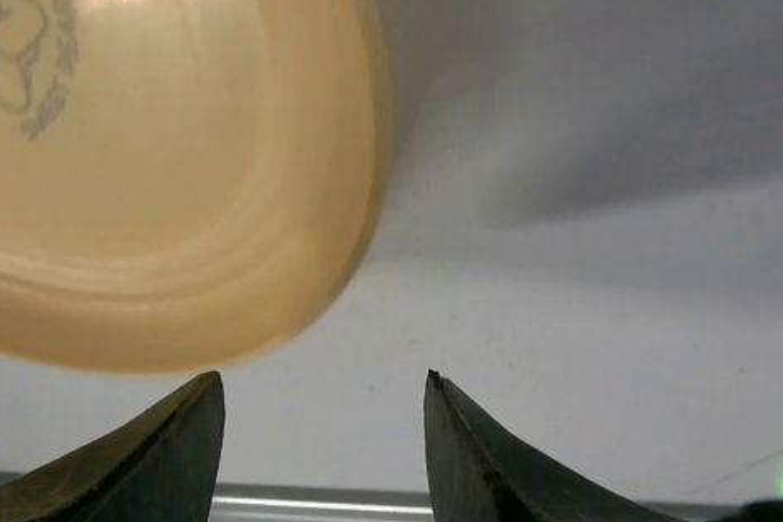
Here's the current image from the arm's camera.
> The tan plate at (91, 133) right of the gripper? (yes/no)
No
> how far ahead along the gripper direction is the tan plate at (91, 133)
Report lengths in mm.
Counting only the direction the gripper points, the tan plate at (91, 133) is ahead of the jaw tips by 60 millimeters.
